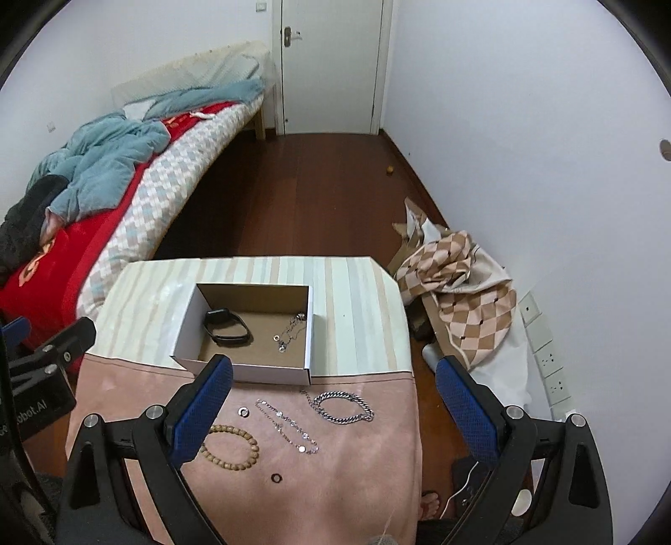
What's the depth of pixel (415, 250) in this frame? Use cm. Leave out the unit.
83.9

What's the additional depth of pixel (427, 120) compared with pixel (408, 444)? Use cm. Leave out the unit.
90.1

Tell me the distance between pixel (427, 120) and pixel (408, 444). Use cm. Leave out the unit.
152.4

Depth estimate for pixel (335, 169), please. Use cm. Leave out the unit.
159.1

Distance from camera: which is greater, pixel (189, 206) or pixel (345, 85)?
pixel (345, 85)

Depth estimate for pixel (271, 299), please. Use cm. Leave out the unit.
37.0

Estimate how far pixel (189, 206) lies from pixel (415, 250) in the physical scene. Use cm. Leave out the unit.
125.7

